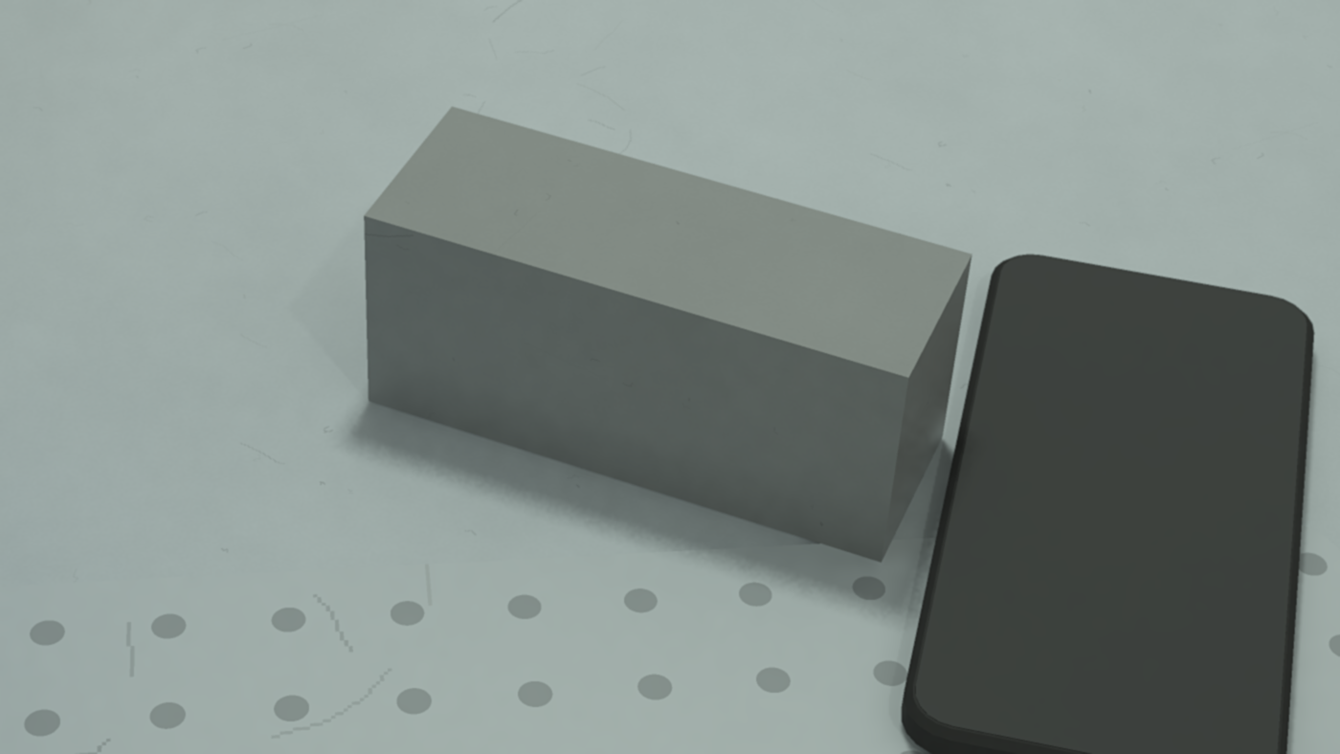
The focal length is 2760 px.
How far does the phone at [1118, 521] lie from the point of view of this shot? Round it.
Estimated at 54 centimeters.
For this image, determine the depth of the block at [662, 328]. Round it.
Somewhere near 53 centimeters.
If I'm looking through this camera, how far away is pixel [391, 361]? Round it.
Estimated at 56 centimeters.
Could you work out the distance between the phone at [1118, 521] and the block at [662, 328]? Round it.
10 centimeters or so.
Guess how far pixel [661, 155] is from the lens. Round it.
It's 64 centimeters away.
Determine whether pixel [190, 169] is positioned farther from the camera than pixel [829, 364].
yes
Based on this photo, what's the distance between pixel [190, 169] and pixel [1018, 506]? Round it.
Close to 21 centimeters.
